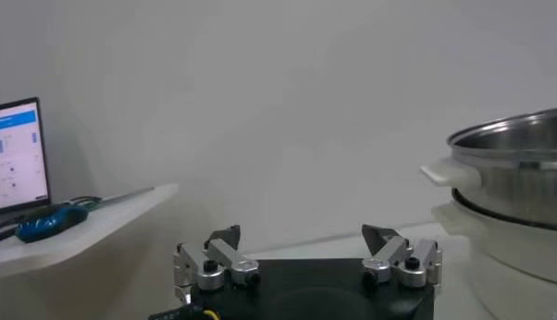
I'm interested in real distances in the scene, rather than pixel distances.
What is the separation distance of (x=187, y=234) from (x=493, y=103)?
29.51 inches

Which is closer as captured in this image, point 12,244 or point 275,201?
point 12,244

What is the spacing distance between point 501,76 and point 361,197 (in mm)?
381

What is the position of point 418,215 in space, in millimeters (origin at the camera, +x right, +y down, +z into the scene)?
(314, 123, 670)

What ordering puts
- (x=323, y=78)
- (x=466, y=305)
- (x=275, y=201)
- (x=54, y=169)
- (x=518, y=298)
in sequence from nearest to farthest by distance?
(x=518, y=298) < (x=466, y=305) < (x=323, y=78) < (x=275, y=201) < (x=54, y=169)

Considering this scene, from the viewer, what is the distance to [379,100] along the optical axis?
0.650 m

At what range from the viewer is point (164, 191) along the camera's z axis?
62.7 cm

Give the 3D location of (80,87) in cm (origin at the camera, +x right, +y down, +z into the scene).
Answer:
(-48.7, -17.8, 75.2)

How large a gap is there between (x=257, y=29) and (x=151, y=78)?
27.6 centimetres

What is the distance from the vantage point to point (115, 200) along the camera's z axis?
0.599 metres

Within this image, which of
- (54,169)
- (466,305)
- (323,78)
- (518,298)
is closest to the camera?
(518,298)

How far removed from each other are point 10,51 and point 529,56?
3.894 ft

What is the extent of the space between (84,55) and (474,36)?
0.881 metres

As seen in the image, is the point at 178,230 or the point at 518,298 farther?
the point at 178,230

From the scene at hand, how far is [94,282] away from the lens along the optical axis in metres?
0.809

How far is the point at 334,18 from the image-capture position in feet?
2.113

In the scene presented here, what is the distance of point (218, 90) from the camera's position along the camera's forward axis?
69.9cm

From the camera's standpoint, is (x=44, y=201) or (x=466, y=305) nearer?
(x=466, y=305)

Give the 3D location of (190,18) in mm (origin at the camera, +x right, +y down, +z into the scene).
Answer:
(-200, -319, 690)

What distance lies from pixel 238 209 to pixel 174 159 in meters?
0.195

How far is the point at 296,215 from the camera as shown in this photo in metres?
0.710

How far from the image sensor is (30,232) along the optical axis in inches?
16.08

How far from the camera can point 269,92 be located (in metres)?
0.682
